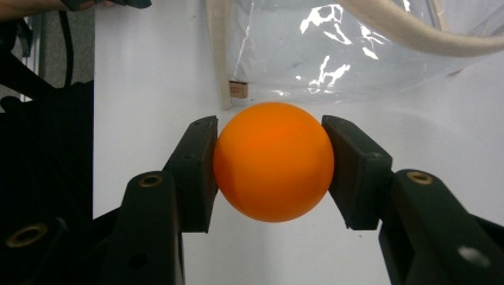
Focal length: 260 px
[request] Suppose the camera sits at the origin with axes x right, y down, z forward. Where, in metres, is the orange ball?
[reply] (0.007, 0.005, 0.086)
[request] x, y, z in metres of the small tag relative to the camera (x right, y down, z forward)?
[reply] (-0.012, -0.052, 0.243)
